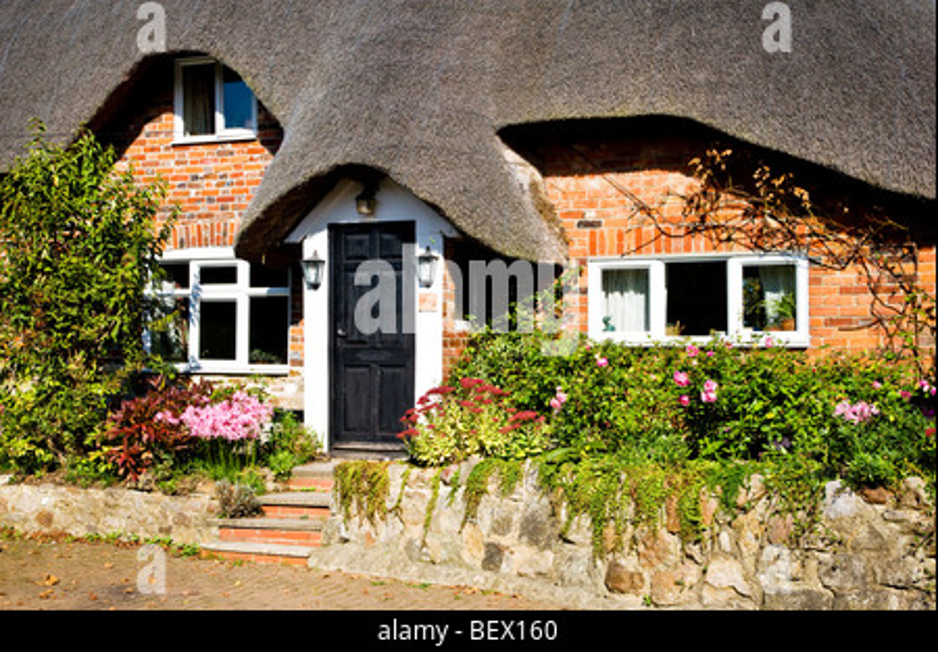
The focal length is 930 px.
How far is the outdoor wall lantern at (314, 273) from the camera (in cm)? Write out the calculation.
Endpoints: (313, 252), (313, 290)
True size ≈ 37.6 cm
Size in pixels = 290 − 252 = 38 px
Distance = focal length × true size ÷ size in pixels = 930 × 37.6 ÷ 38 = 920.2 cm
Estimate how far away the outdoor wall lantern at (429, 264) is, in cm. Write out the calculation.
Endpoints: (429, 246), (422, 287)
True size ≈ 38.7 cm
Size in pixels = √((429 − 422)² + (287 − 246)²) = 42 px
Distance = focal length × true size ÷ size in pixels = 930 × 38.7 ÷ 42 = 856.9 cm
